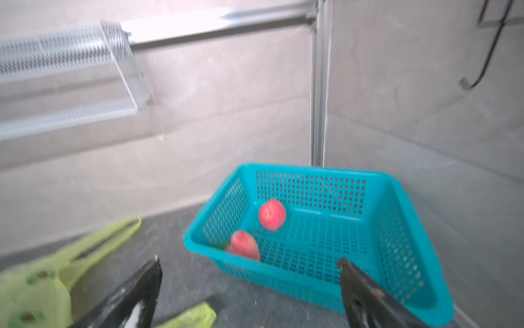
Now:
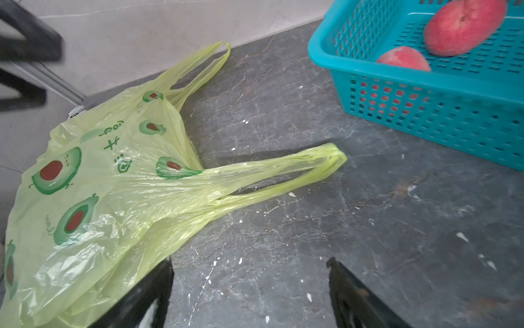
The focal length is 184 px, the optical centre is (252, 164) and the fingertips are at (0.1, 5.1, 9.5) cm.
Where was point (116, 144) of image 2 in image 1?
out of view
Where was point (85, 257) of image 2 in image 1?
out of view
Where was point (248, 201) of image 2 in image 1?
out of view
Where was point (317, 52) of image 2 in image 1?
[187, 241]
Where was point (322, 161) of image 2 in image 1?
[199, 321]
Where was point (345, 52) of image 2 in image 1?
[210, 236]
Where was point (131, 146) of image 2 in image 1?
out of view
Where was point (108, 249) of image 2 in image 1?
out of view
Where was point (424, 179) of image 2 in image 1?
[267, 320]
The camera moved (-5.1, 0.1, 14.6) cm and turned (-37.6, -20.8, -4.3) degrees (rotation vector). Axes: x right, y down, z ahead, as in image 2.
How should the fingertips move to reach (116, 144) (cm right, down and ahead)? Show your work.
In image 1: out of view, so can't triangulate
Estimated depth ~ 23.2 cm
Right of the camera ~ -17.2 cm
Down from the camera ~ -2.3 cm
Offset = (right, down, depth) - fingertips = (-17.2, -2.3, 23.2) - (0.1, 5.1, 9.5) = (-17.3, -7.4, 13.7) cm
If I closed now, would that point be between the fingertips? no
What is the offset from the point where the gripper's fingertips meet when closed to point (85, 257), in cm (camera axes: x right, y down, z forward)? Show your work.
In image 1: out of view, so can't triangulate
Estimated depth ~ 18.3 cm
Right of the camera ~ -16.6 cm
Down from the camera ~ 8.7 cm
Offset = (right, down, depth) - fingertips = (-16.6, 8.7, 18.3) - (0.1, 5.1, 9.5) = (-16.7, 3.6, 8.8) cm
If I closed now, would that point be between the fingertips? no
